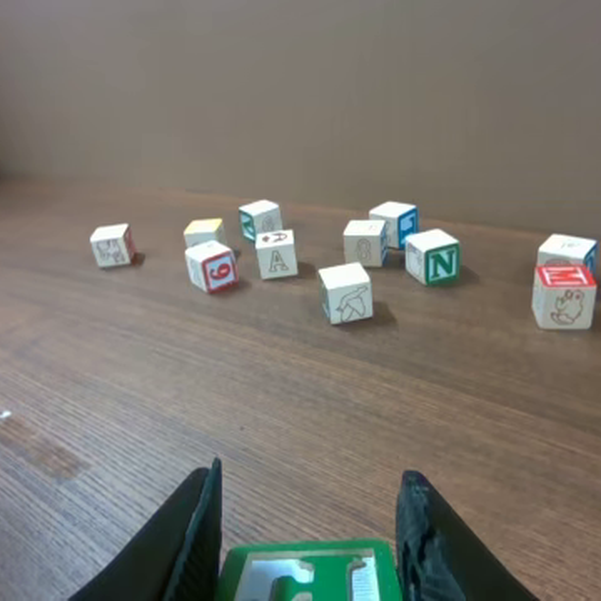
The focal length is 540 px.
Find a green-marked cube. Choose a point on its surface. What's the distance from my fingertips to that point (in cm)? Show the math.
Where the fingertips would meet: pixel (312, 498), depth ≈ 9.5 cm
Green-marked cube: pixel (431, 256), depth ≈ 39.6 cm
Forward = object depth - fingertip depth = 39.6 - 9.5 = 30.1 cm
Right of the fingertips ≈ 8.7 cm
Down from the fingertips ≈ -6.7 cm
Straight-line distance = √(forward² + right² + down²) = √(30.1² + 8.7² + (-6.7)²) = 32.0 cm
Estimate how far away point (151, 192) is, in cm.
71.6
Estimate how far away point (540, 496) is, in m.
0.230
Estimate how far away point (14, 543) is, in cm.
23.8
